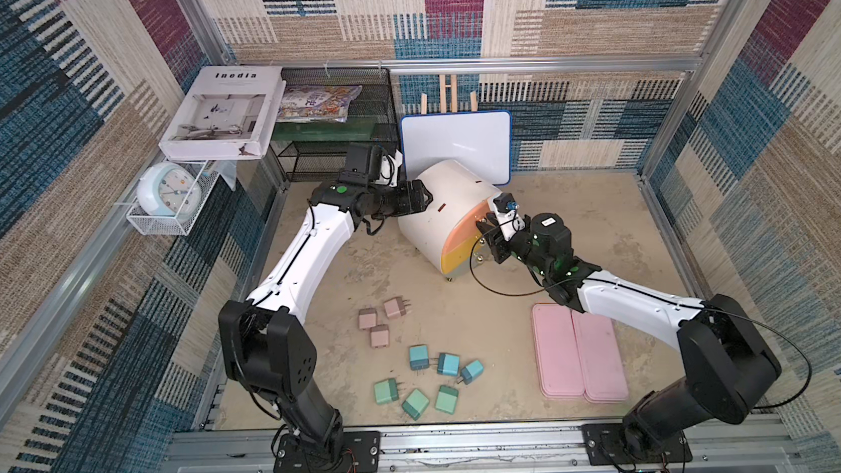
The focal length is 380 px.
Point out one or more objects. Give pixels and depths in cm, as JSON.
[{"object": "colourful snack bag", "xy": [299, 103], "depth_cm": 85.7}, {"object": "blue framed whiteboard", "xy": [481, 142], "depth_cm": 107.0}, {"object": "white magazine book", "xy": [222, 113], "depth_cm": 76.1}, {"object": "white alarm clock", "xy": [163, 189], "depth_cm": 65.7}, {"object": "white wire basket", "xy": [140, 219], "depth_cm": 64.0}, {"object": "black wire shelf", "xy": [306, 151], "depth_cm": 117.8}]
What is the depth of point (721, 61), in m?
0.924
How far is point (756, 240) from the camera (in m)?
0.826
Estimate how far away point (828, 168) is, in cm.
66.2
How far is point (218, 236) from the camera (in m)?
0.939
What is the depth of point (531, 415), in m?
0.797
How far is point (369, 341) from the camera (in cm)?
87.6
